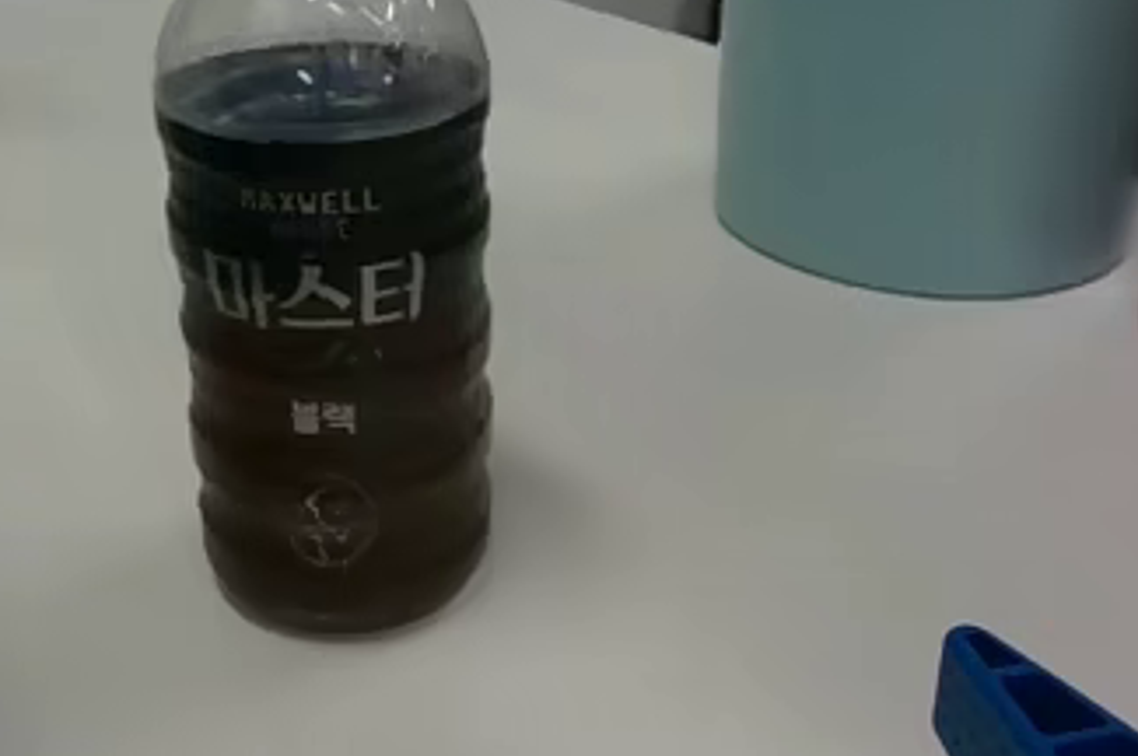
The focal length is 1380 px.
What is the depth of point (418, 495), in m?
0.295
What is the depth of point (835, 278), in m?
0.469
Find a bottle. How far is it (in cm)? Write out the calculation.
Pixel: (327, 239)
Endpoints: (167, 199), (489, 195)
Size in the image = √((489 - 167)² + (199 - 195)²) = 322 px
True size ≈ 6.5 cm
Depth = focal length · true size / size in the image = 1380 · 6.5 / 322 = 27.9 cm
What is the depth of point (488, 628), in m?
0.311
